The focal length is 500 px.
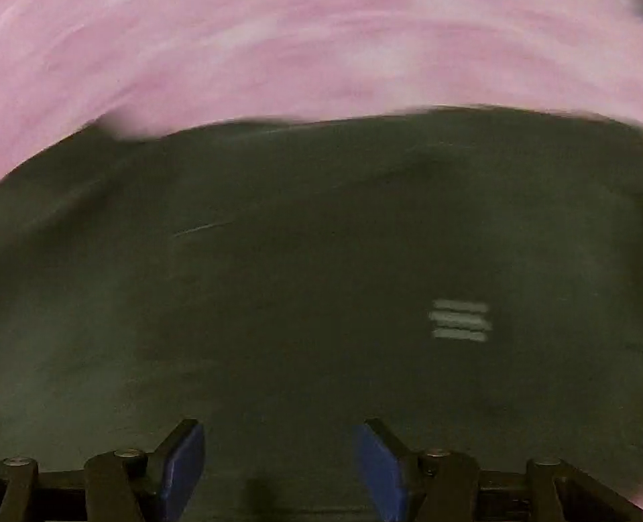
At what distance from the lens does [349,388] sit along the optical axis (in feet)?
0.682

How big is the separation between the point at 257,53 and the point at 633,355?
1.013 feet

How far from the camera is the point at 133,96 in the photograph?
339 mm

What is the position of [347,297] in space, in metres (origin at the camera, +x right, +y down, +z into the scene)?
(0.012, 0.016, 0.225)

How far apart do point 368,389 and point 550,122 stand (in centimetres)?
18.4

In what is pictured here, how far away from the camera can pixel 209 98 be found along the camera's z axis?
0.329 meters

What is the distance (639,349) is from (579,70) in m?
0.220

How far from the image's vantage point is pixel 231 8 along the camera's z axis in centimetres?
37.0

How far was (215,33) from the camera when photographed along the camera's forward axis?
0.358m

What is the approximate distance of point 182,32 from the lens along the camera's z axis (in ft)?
1.193

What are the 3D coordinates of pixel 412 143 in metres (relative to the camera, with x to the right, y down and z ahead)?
(0.047, -0.062, 0.253)

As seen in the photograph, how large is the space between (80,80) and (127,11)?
0.288 feet

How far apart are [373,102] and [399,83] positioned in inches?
1.03

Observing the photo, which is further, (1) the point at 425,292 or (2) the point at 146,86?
(2) the point at 146,86

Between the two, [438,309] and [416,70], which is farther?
[416,70]

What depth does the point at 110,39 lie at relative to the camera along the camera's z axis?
0.373 m

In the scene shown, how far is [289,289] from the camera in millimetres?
230

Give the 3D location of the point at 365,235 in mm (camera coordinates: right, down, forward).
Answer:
(21, -12, 235)

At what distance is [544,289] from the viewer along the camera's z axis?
21.3 cm

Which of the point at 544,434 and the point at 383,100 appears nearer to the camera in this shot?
the point at 544,434

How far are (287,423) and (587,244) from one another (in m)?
0.170
